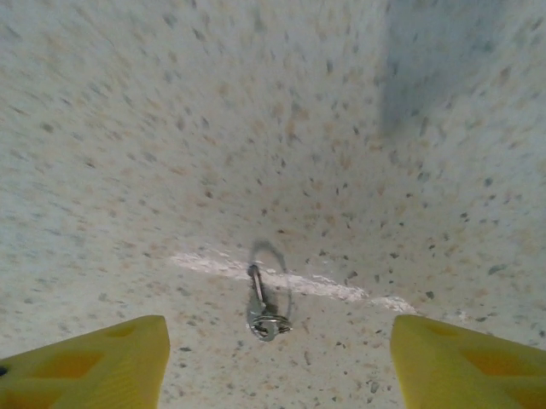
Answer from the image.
what is the distance from camera to the spot at pixel 20,266 minus the distance to the tabletop at 256,128
[1] 1.7cm
[2] 1.0cm
[3] 4.9cm
[4] 2.9cm
[3] 4.9cm

Tell me the distance from the viewpoint to the key at 260,302.
[1] 26.0cm
[2] 12.9cm
[3] 6.4cm
[2] 12.9cm

Which sits further from the lens, the spot at pixel 119,121 or the spot at pixel 492,77?
[1] the spot at pixel 119,121
[2] the spot at pixel 492,77
[1] the spot at pixel 119,121

distance camera the spot at pixel 377,117
[1] 4.8cm
[2] 2.3cm
[3] 10.2cm
[3] 10.2cm

What is the distance between the tabletop at 256,128 and the key at 260,302, measured point to point?
[1] 2.1cm
[2] 6.6cm
[3] 3.8cm
[4] 11.5cm
[2] 6.6cm

What depth would a depth sensor at the camera report for the spot at pixel 438,99?
[1] 9.7cm
[2] 20.4cm
[1] 9.7cm

Farther one, the spot at pixel 467,50 or the spot at pixel 37,210?
[1] the spot at pixel 467,50
[2] the spot at pixel 37,210
[2] the spot at pixel 37,210

